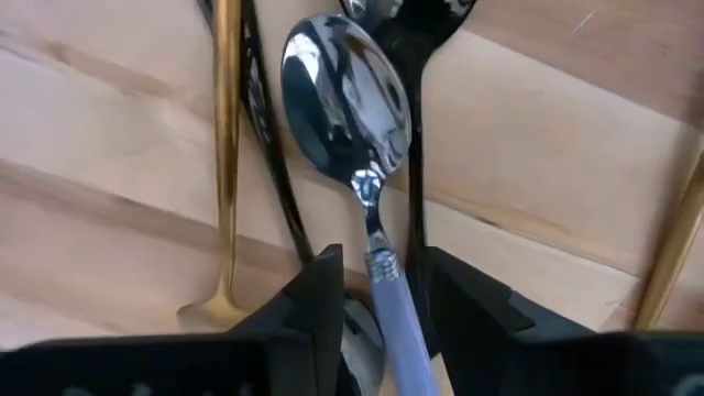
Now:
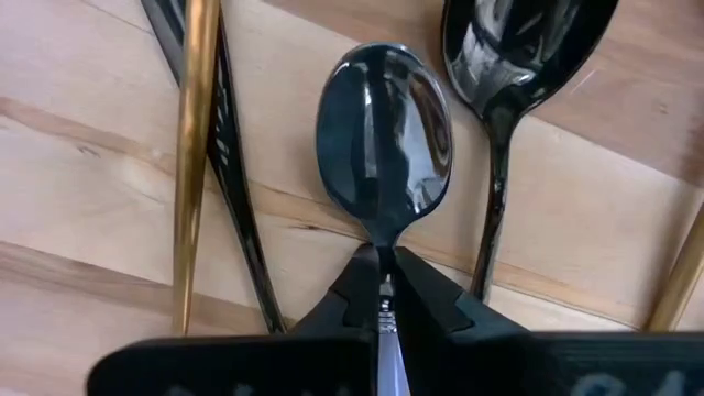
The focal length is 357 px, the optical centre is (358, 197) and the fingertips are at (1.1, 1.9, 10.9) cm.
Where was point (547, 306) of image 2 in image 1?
[552, 252]
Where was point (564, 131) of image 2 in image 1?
[564, 73]
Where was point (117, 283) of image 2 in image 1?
[159, 219]
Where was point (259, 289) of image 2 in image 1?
[293, 233]
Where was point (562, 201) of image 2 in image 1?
[563, 145]
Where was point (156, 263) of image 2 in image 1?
[194, 201]
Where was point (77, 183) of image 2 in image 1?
[120, 124]
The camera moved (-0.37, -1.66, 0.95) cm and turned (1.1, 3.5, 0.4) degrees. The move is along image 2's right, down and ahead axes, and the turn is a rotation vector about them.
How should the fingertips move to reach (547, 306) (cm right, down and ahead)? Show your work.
Same point in image 1: (552, 252)
Lens distortion: small
Corrected for the turn = (552, 252) rotated by (-1.1, -3.5, -0.4) degrees = (526, 256)
Parallax in y = 256 - 306 = -50 px
Pixels from centre = 256 - 197 = 59 px
Depth = (focal length * move down - pixels from centre * move ahead) / parallax = (357 * (-1.66) - 59 * 0.95) / (-50) = (-592.62 - 56.05) / (-50) = -648.67 / (-50) = 13.0 cm
Right of the camera = (x - centre x) * depth / focal length = (547 - 358) * 13.0 / 357 = 6.9 cm
Down from the camera = (y - centre y) * depth / focal length = (306 - 197) * 13.0 / 357 = 4.0 cm
Offset = (right, down, depth) - fingertips = (6.9, 4.0, 13.0) - (1.1, 1.9, 10.9) = (5.8, 2.1, 2.1) cm
Between the fingers? no
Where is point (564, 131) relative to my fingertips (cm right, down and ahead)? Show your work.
Same point in image 1: (564, 73)
Lens distortion: small
Corrected for the turn = (564, 73) rotated by (-1.1, -3.5, -0.4) degrees = (534, 83)
Parallax in y = 83 - 131 = -48 px
Pixels from centre = 83 - 197 = -114 px
Depth = (focal length * move down - pixels from centre * move ahead) / parallax = (357 * (-1.66) - (-114) * 0.95) / (-48) = (-592.62 - (-108.3)) / (-48) = -484.32 / (-48) = 10.1 cm
Right of the camera = (x - centre x) * depth / focal length = (564 - 358) * 10.1 / 357 = 5.8 cm
Down from the camera = (y - centre y) * depth / focal length = (131 - 197) * 10.1 / 357 = -1.9 cm
Offset = (right, down, depth) - fingertips = (5.8, -1.9, 10.1) - (1.1, 1.9, 10.9) = (4.7, -3.8, -0.8) cm
Between the fingers? no
